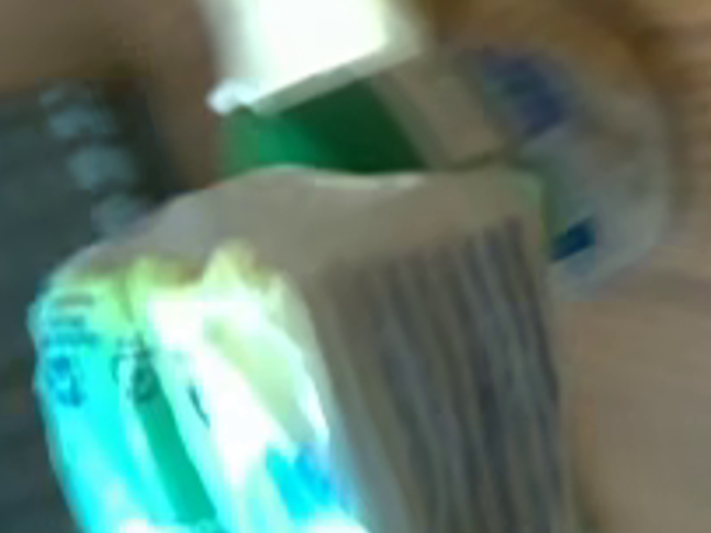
(1) Does the camera see the spot at x=663, y=135 at a greater distance than the spot at x=674, y=331? (yes/no)
Solution: No
(2) What's the extra depth of the spot at x=64, y=215 beyond the spot at x=548, y=120?
Solution: About 455 millimeters
(3) What's the depth to the spot at x=656, y=412?
Solution: About 308 millimeters
(4) Which is nearer in depth, the spot at x=85, y=78 or the spot at x=677, y=387?
Solution: The spot at x=677, y=387
(5) Using depth, how far is the spot at x=64, y=215 from the spot at x=548, y=120?
Solution: About 500 millimeters
